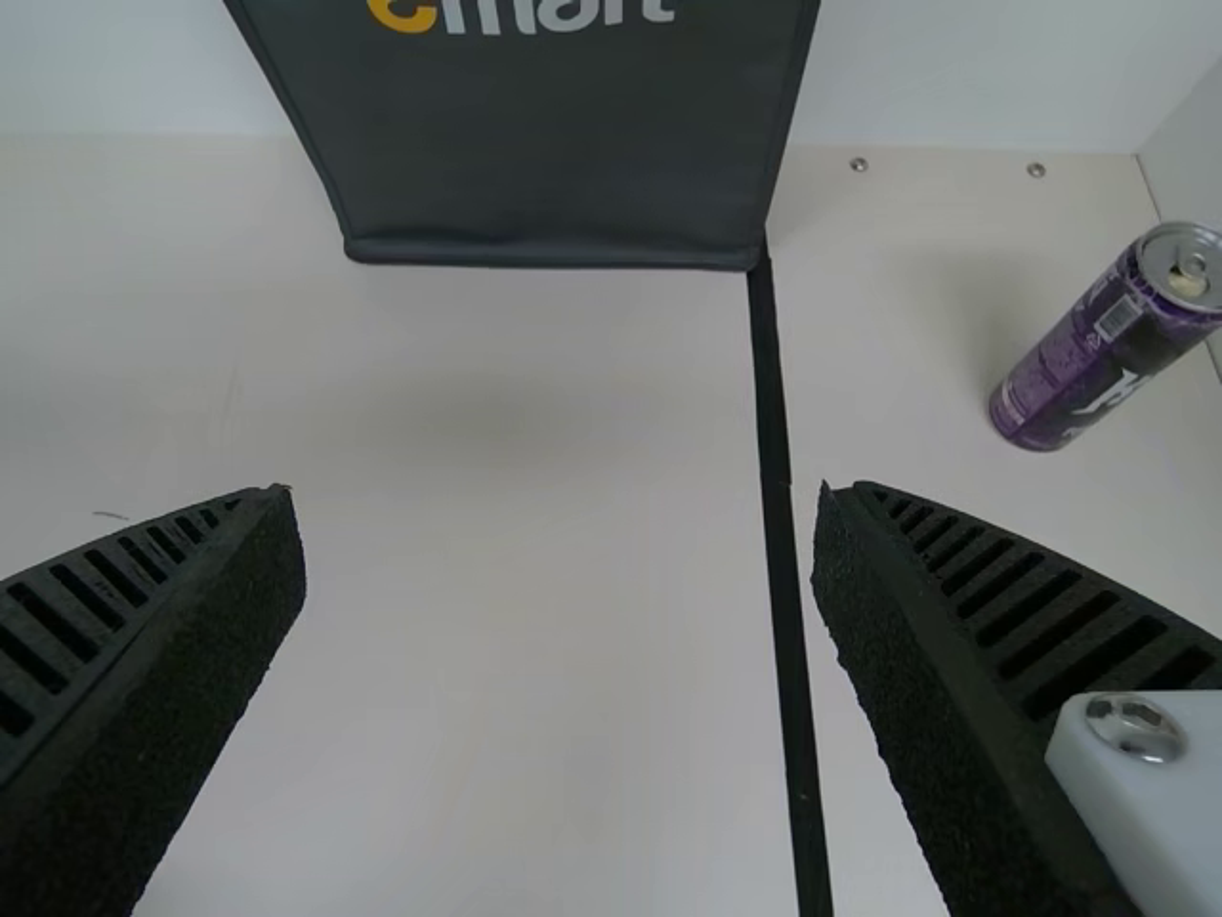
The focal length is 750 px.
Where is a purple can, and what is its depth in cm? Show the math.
Location: (1106, 346)
Edges: (1081, 296), (1146, 380)
Apparent span = √((1146 − 1081)² + (380 − 296)²) = 106 px
Actual span ≈ 5.6 cm
Distance from the camera = focal length × actual span / apparent span = 750 × 5.6 / 106 = 39.6 cm
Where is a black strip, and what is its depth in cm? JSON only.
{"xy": [774, 480], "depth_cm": 47.2}
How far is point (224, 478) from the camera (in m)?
0.468
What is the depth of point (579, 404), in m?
0.493
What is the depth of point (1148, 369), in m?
0.386
